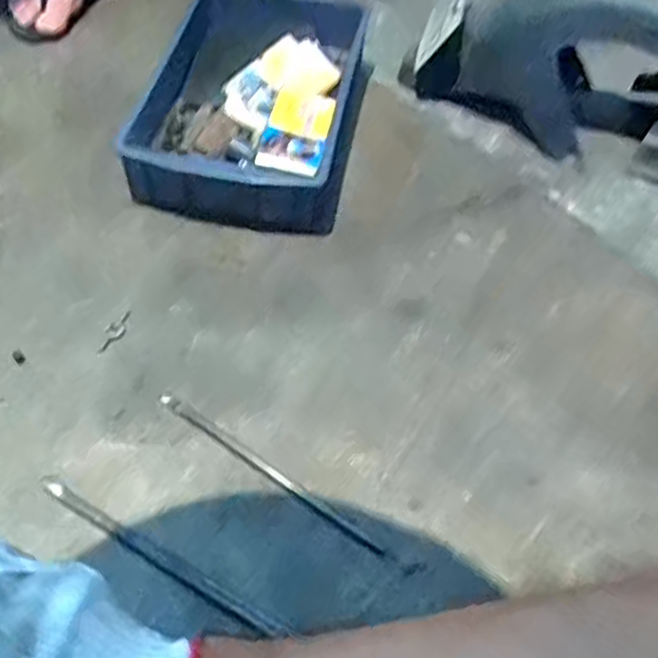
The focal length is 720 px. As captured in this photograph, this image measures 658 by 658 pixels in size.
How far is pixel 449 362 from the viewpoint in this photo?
0.733 metres

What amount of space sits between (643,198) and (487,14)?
33.4cm

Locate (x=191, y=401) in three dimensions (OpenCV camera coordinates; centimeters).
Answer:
(-13.2, 6.9, 69.2)

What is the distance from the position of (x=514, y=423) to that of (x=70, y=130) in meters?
0.655

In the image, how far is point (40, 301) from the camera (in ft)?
2.526

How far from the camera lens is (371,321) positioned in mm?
773

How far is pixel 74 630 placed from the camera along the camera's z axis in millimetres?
270

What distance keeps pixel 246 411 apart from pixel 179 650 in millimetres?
398

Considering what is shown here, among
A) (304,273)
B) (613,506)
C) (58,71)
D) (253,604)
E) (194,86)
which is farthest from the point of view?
(58,71)

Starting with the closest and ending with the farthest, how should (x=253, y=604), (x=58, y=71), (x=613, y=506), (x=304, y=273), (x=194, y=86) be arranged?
(x=253, y=604) → (x=613, y=506) → (x=304, y=273) → (x=194, y=86) → (x=58, y=71)

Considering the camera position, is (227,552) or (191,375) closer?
(227,552)

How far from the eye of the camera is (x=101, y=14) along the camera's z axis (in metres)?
1.105

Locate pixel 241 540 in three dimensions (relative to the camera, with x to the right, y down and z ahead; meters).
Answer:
(-0.075, 0.180, 0.617)

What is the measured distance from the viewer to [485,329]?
80.4cm

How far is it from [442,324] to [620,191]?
405mm

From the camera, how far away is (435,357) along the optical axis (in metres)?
0.741

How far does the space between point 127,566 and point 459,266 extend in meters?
0.478

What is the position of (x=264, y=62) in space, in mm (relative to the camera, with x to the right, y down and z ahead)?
(-88, -363, 969)

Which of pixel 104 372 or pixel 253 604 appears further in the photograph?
pixel 104 372

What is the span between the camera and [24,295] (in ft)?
2.536

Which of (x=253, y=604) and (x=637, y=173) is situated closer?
(x=253, y=604)

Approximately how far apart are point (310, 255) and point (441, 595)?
38.3cm

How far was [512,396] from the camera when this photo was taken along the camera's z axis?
710 millimetres
